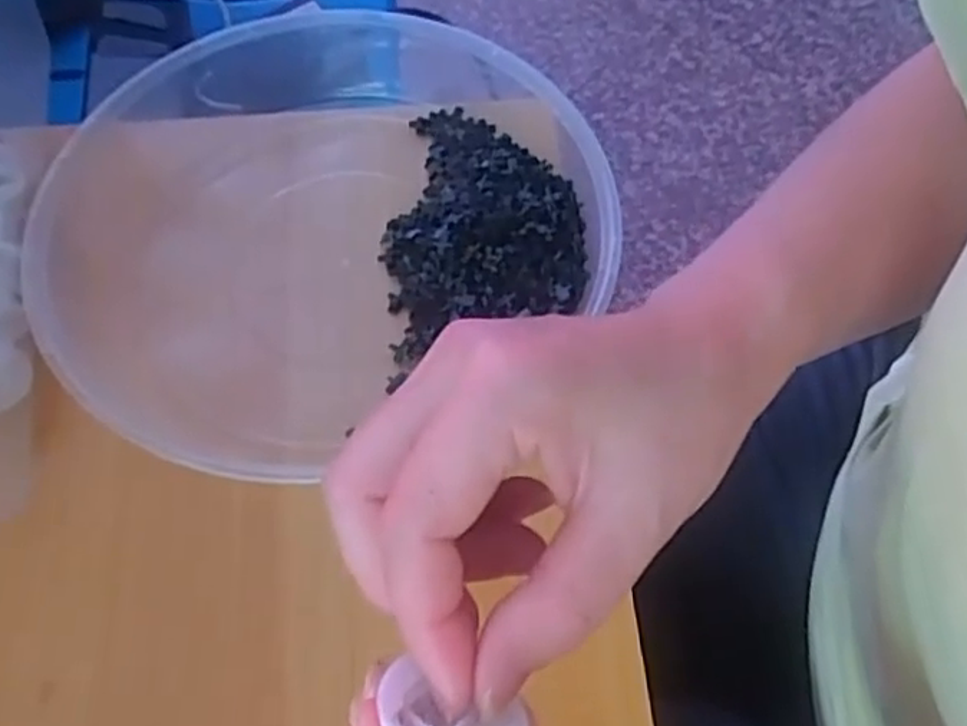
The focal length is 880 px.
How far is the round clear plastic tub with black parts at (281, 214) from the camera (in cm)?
38.4
